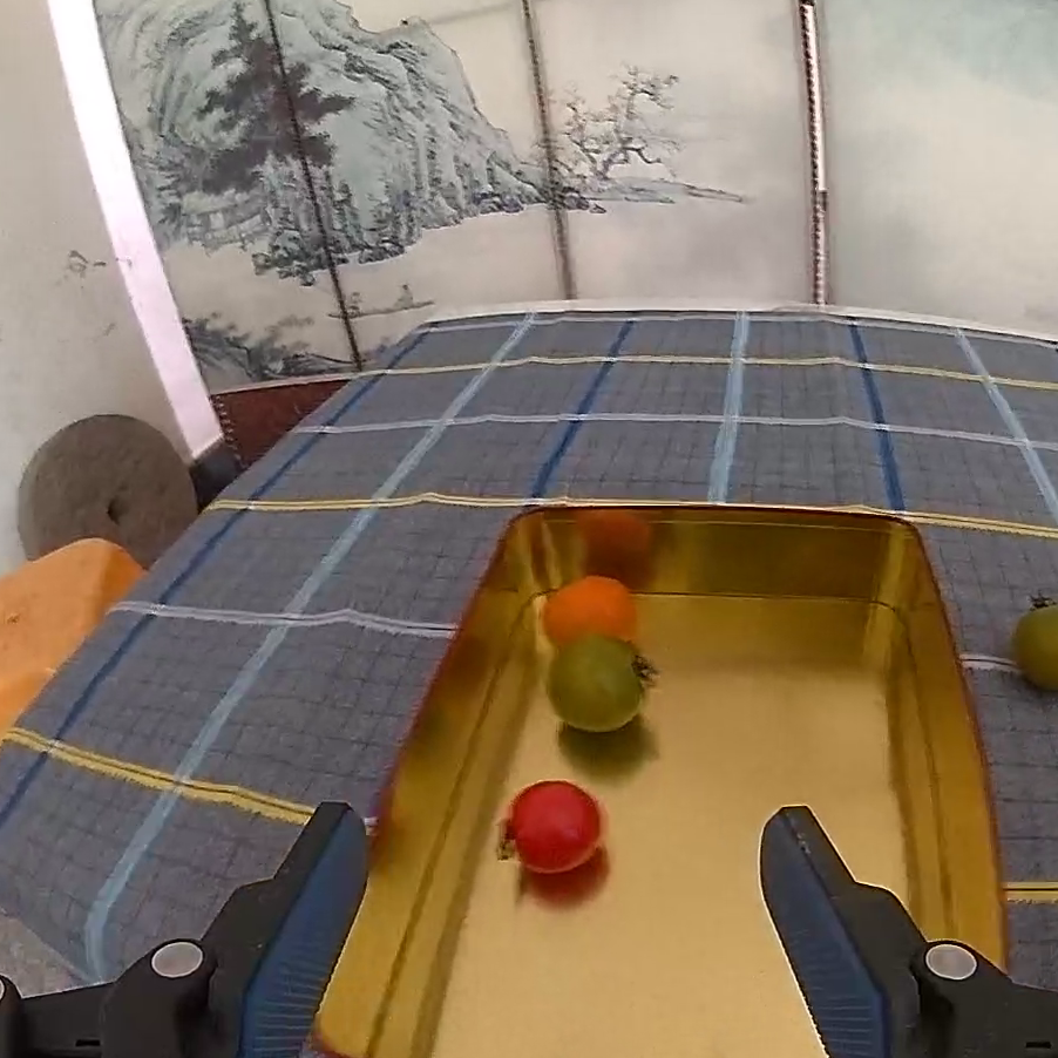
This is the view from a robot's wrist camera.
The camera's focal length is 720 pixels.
Input: As the camera sees it, on which side, right or left, is the green fruit at (1049, 638) free to be touched without a sideways swipe also catching the red fruit at (554, 823)?
Output: Right.
Input: Were the green fruit at (1049, 638) and the red fruit at (554, 823) swapped, would the camera then see the green fruit at (1049, 638) to the right or left of the red fruit at (554, 823)?
Output: Left.
